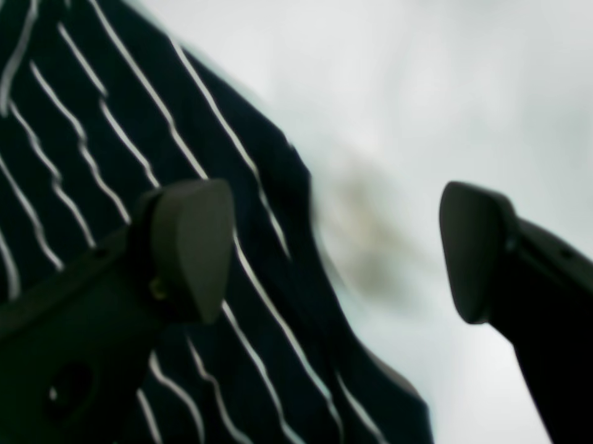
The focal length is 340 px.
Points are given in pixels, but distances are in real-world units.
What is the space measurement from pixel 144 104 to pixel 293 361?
164mm

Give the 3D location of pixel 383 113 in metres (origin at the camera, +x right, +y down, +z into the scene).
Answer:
(0.045, -0.056, 0.169)

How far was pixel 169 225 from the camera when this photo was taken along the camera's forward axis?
7.4 cm

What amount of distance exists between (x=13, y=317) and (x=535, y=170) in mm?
188

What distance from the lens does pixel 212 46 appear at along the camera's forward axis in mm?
193

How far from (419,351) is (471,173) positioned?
0.302ft

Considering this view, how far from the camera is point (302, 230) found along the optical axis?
17.9 cm

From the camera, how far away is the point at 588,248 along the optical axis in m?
0.144

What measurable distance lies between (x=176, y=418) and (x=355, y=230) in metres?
0.138

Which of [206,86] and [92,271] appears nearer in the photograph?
[92,271]

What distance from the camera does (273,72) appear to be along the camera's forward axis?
185 mm

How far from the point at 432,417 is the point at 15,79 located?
304 millimetres

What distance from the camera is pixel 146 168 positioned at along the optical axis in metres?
0.200

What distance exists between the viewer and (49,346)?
0.058 metres

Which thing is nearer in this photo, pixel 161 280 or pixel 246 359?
pixel 161 280

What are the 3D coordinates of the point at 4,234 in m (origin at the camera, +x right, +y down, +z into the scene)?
(-0.172, 0.008, 0.220)

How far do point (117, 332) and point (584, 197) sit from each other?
0.620 feet

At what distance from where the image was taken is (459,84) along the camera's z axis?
0.525 ft

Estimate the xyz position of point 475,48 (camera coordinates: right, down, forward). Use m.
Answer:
(0.089, -0.086, 0.158)

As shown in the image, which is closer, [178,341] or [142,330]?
[142,330]

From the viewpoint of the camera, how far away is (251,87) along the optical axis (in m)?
0.188
